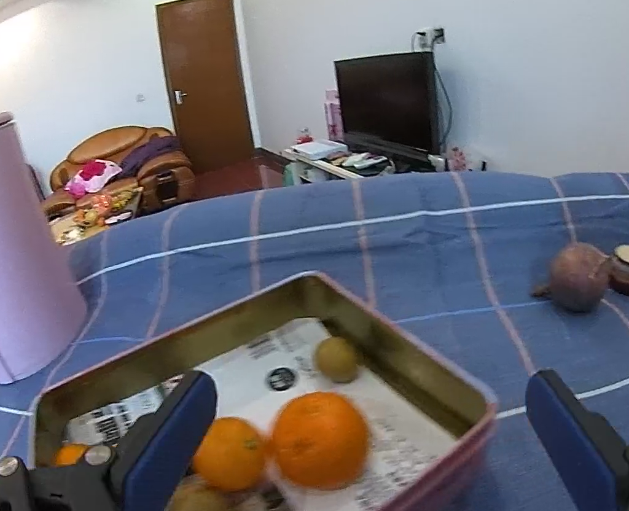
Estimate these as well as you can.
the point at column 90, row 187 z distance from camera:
2.7 m.
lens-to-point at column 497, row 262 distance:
0.3 m.
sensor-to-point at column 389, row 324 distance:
0.2 m.
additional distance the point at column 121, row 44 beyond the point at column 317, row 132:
0.4 m.
